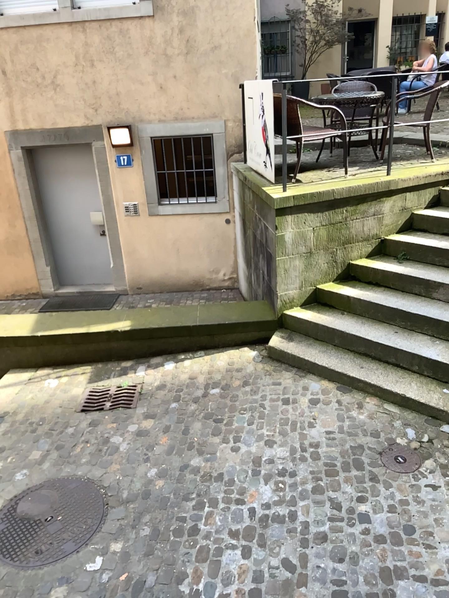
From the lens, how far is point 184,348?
493cm

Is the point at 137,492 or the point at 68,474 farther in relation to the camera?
the point at 68,474

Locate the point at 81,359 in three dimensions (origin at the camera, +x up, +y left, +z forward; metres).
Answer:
(-0.66, 1.40, 4.93)

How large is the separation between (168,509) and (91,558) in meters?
0.52

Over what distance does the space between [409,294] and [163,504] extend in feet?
9.18

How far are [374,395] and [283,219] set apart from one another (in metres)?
1.73

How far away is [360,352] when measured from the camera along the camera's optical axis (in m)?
4.36

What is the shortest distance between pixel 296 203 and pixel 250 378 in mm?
1635

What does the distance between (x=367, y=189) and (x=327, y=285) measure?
0.97 meters

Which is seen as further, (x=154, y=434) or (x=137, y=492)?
(x=154, y=434)

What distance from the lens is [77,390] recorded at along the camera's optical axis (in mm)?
4523

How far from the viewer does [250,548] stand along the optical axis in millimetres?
2812

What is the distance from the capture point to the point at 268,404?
4062mm

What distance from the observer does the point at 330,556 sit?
272cm

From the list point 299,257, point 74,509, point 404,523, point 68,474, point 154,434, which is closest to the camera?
point 404,523

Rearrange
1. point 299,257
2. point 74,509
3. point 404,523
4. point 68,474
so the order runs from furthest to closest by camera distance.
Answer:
point 299,257, point 68,474, point 74,509, point 404,523

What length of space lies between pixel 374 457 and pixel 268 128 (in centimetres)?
312

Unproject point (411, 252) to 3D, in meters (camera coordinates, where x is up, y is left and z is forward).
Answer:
(0.39, -1.81, 4.81)

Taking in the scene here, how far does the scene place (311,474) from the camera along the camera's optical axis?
328 cm

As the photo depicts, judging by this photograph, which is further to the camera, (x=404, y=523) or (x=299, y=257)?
(x=299, y=257)

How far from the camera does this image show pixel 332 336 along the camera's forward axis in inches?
177

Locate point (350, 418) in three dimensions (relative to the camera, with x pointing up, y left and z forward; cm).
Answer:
(-95, -96, 376)

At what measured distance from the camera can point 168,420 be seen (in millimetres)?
4008
